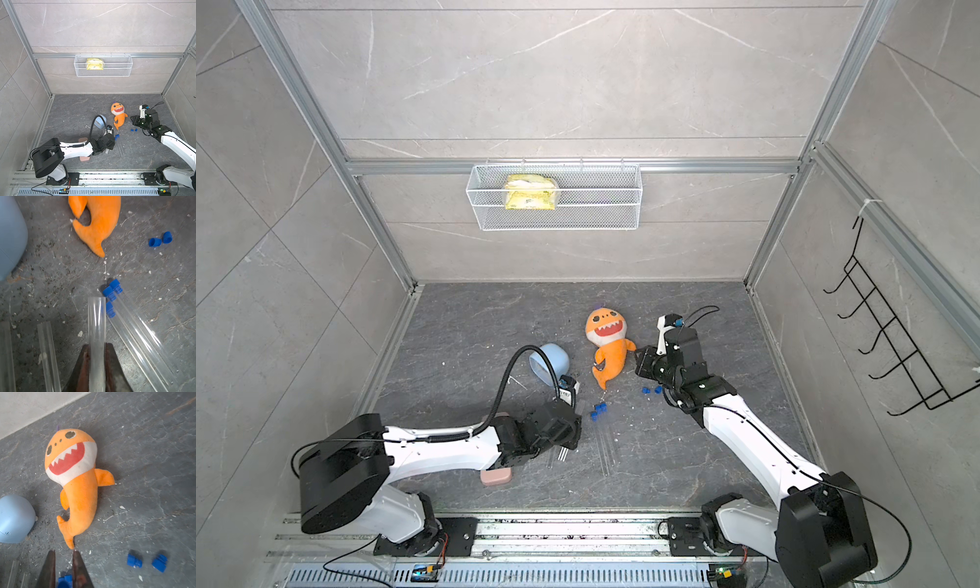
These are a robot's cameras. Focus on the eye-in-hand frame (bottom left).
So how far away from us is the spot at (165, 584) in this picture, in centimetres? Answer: 21.5 cm.
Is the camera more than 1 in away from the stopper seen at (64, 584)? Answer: Yes.
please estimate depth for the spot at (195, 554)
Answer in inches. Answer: The spot at (195, 554) sits about 8.5 in away.
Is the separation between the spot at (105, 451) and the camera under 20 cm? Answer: No.
